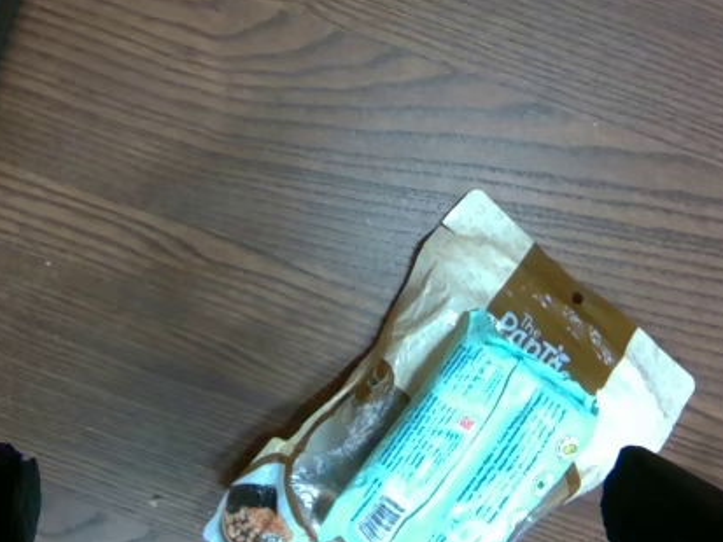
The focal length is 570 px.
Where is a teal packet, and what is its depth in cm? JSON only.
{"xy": [480, 448], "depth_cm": 25.2}
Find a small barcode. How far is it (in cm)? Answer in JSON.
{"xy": [379, 523], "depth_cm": 25.6}
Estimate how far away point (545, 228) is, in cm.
30.0
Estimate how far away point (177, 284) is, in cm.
30.0
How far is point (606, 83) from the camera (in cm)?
29.6
